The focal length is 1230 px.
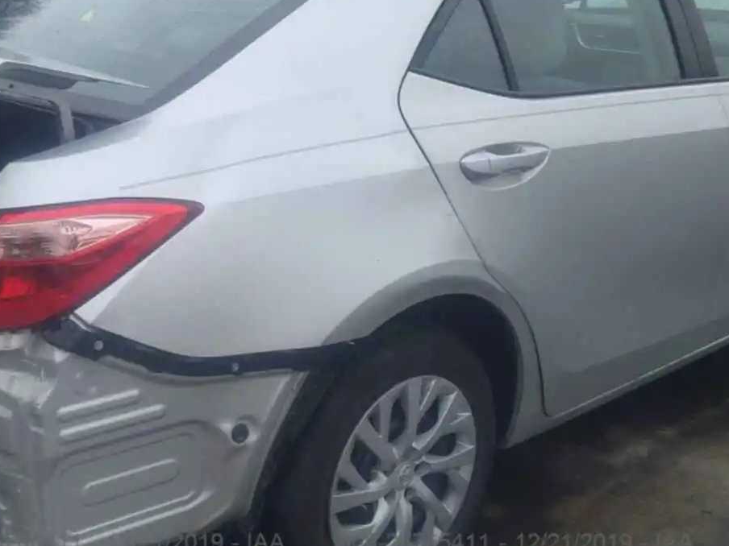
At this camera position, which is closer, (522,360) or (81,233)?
(81,233)

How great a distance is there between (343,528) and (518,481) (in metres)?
1.07

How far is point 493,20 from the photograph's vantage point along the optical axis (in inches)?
121

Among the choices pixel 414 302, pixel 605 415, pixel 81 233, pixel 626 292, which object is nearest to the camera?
pixel 81 233

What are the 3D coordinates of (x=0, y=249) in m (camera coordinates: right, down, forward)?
(-0.67, -0.04, 2.24)

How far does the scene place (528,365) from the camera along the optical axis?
309 centimetres

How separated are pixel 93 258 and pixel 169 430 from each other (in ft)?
1.23

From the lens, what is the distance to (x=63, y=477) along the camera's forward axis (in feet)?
7.40

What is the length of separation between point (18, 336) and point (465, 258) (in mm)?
1029

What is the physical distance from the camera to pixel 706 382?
444 centimetres

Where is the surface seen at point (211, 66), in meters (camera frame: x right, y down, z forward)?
(-0.32, -0.44, 2.58)

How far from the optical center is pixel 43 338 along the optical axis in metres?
2.22

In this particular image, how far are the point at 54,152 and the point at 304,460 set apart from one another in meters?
0.82

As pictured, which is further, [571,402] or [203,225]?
[571,402]

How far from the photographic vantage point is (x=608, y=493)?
359 cm

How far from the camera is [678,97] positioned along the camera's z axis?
3.45 m

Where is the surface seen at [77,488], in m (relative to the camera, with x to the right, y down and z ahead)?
(-0.53, 0.40, 2.28)

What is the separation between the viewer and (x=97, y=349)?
2.22 m

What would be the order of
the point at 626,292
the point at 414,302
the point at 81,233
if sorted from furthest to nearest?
the point at 626,292 → the point at 414,302 → the point at 81,233

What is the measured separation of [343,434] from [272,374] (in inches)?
10.4

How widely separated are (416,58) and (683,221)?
1043 mm

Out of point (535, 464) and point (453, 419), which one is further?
point (535, 464)

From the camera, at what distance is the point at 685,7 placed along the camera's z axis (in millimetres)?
3622
